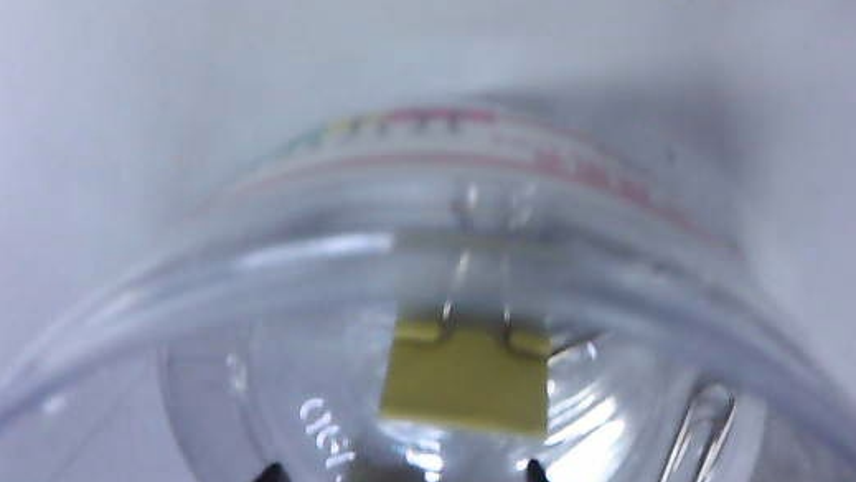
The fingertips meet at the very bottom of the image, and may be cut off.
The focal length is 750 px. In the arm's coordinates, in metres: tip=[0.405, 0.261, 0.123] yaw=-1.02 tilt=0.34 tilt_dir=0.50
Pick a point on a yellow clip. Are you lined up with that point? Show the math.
Yellow clip: at (475, 378)
Where the gripper would land: (422, 404)
Gap right in the image ≈ 0.008 m
Gap up in the image ≈ 0.003 m
Image right, in the arm's axes = (cos(yaw), sin(yaw)) = (cos(-1.02), sin(-1.02)) = (0.523, -0.852)
Image up, in the arm's axes = (-sin(yaw), cos(yaw)) = (0.852, 0.523)
Move = gap right · image right + gap up · image up = 0.008 · (0.523, -0.852) + 0.003 · (0.852, 0.523) = (0.007, -0.005) m
Target = tip + move = (0.405, 0.261) + (0.007, -0.005) = (0.412, 0.256) m
Length of the move = √(0.007² + (-0.005)²) = 0.009 m
Lined up (within 0.02 m)? 0.009 < 0.02, so yes
